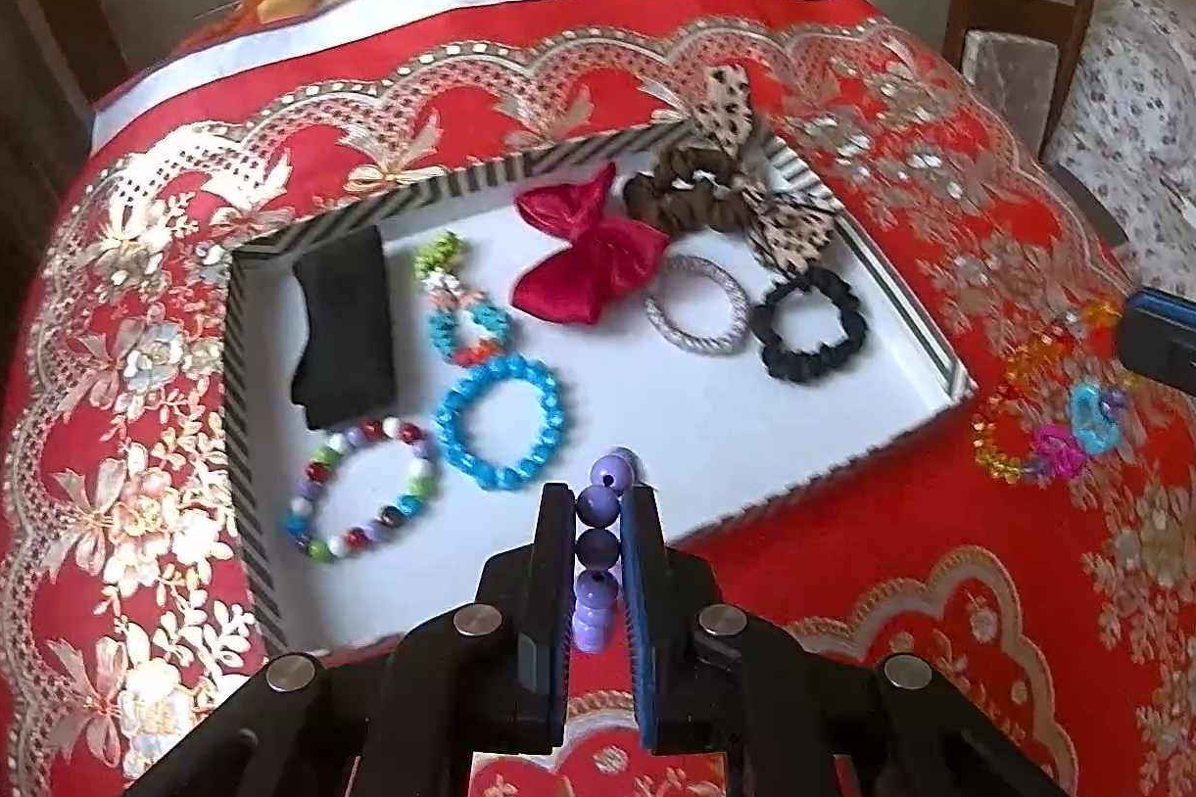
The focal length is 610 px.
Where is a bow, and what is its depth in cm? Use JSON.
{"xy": [587, 262], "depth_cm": 30.0}
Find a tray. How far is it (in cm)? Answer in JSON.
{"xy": [915, 321], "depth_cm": 27.7}
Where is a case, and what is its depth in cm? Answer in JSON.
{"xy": [342, 331], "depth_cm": 26.6}
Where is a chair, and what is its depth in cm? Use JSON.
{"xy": [1023, 8], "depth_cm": 70.6}
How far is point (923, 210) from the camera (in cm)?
36.4
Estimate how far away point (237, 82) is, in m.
0.37
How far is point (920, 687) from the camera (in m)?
0.06
